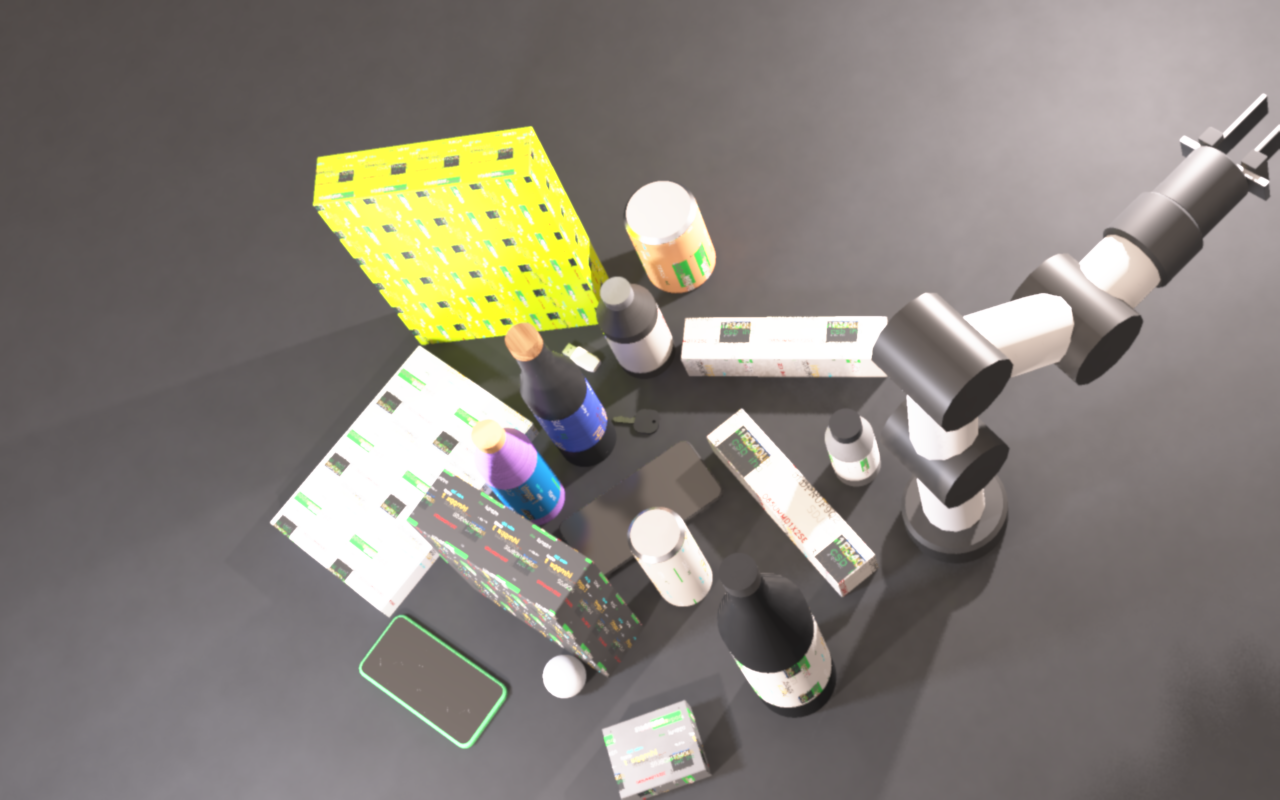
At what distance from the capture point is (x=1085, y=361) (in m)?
1.288

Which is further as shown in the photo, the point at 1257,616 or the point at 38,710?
the point at 38,710

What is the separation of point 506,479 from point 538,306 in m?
0.227

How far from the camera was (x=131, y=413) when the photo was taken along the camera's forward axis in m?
1.805

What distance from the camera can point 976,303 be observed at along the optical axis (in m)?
1.625

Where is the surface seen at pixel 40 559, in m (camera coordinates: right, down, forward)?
(-0.641, 0.171, 1.752)

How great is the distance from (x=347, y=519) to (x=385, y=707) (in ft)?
0.645

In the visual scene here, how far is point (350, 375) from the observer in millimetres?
1759

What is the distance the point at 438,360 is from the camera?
5.620 ft

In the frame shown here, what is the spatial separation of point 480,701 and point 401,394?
0.341 meters

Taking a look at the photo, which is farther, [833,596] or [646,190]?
[646,190]

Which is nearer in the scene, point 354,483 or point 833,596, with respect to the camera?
point 833,596

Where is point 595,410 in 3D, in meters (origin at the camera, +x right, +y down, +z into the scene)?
(-0.043, 0.010, 1.581)

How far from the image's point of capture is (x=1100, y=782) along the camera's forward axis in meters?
1.408

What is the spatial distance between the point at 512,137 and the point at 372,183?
0.136 meters

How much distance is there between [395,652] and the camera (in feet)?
5.257

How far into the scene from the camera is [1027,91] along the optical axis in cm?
171.3
